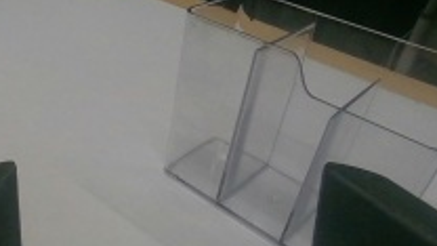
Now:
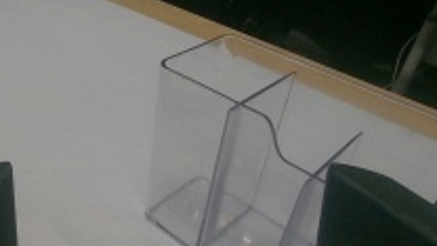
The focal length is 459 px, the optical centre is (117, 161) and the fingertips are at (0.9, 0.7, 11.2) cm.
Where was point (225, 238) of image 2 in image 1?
[244, 191]
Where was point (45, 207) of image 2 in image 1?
[65, 162]
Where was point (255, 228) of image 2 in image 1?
[273, 183]
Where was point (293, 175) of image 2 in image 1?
[318, 115]
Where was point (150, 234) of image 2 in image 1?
[170, 187]
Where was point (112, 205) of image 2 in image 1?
[131, 162]
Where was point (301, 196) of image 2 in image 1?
[327, 131]
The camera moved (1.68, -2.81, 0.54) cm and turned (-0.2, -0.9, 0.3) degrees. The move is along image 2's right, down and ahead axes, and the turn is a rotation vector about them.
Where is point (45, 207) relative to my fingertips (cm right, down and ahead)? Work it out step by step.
Match in image 1: (65, 162)
Lens distortion: small
Corrected for the turn = (65, 162) rotated by (0.2, 0.9, -0.3) degrees = (72, 161)
Parallax in y = 161 - 207 = -46 px
Pixels from centre = 161 - 161 = 0 px
Depth = (focal length * move down - pixels from centre * move ahead) / parallax = (459 * (-2.81) - 0 * 0.54) / (-46) = (-1289.79 - 0) / (-46) = -1289.79 / (-46) = 28.0 cm
Right of the camera = (x - centre x) * depth / focal length = (45 - 117) * 28.0 / 459 = -4.4 cm
Down from the camera = (y - centre y) * depth / focal length = (207 - 161) * 28.0 / 459 = 2.8 cm
From the fingertips = (right, down, depth) - fingertips = (-4.4, 2.8, 28.0) - (0.9, 0.7, 11.2) = (-5.3, 2.1, 16.8) cm
Would closing now pinch that exact spot? no
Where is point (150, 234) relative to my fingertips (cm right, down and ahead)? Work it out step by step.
Match in image 1: (170, 187)
Lens distortion: small
Corrected for the turn = (170, 187) rotated by (0.2, 0.9, -0.3) degrees = (177, 185)
Parallax in y = 185 - 234 = -49 px
Pixels from centre = 185 - 161 = 24 px
Depth = (focal length * move down - pixels from centre * move ahead) / parallax = (459 * (-2.81) - 24 * 0.54) / (-49) = (-1289.79 - 12.96) / (-49) = -1302.75 / (-49) = 26.6 cm
Right of the camera = (x - centre x) * depth / focal length = (150 - 117) * 26.6 / 459 = 1.9 cm
Down from the camera = (y - centre y) * depth / focal length = (234 - 161) * 26.6 / 459 = 4.2 cm
From the fingertips = (right, down, depth) - fingertips = (1.9, 4.2, 26.6) - (0.9, 0.7, 11.2) = (1.0, 3.5, 15.4) cm
Would closing now pinch that exact spot? no
